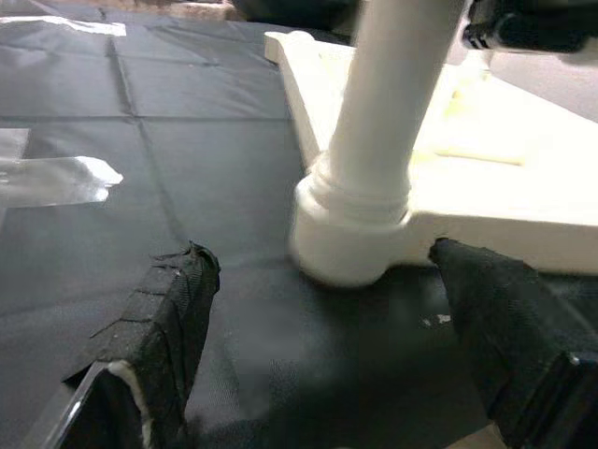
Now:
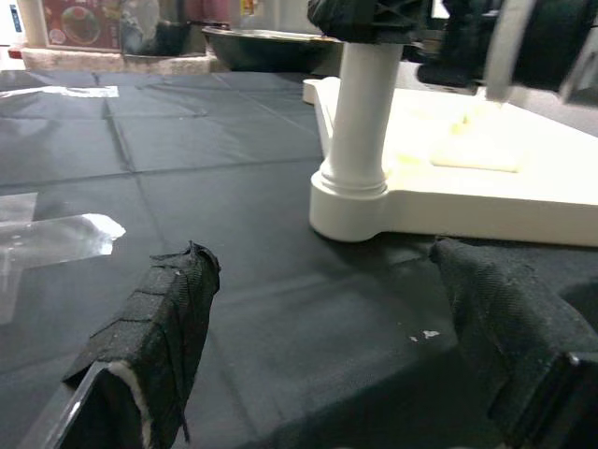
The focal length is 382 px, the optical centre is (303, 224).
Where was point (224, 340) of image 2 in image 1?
[222, 305]
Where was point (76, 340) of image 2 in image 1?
[60, 290]
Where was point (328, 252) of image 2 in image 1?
hidden
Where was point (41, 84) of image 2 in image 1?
[43, 13]
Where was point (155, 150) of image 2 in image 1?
[161, 95]
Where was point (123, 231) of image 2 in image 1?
[120, 178]
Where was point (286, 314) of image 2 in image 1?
[290, 283]
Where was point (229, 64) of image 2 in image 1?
[245, 13]
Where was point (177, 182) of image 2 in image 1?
[182, 132]
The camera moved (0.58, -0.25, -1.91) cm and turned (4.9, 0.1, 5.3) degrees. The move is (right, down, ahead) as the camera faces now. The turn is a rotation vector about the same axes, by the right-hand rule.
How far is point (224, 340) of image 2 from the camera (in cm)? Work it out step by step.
Match in image 1: (222, 305)
Lens distortion: small
Corrected for the turn = (222, 305) rotated by (-4.9, -0.1, -5.3) degrees = (229, 347)
Shift in y = 347 - 340 = 7 px, too small to triangulate
Estimated depth: about 18.3 cm
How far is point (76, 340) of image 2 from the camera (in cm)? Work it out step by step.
Match in image 1: (60, 290)
Lens distortion: small
Corrected for the turn = (60, 290) rotated by (-4.9, -0.1, -5.3) degrees = (63, 347)
Shift in x = 63 - 76 = -13 px
Pixels from centre = 63 - 303 = -240 px
Depth = (focal length * move right - pixels from centre * move ahead) / shift = (382 * 0.58 - (-240) * (-1.91)) / (-13) = (221.56 - 458.4) / (-13) = -236.84 / (-13) = 18.2 cm
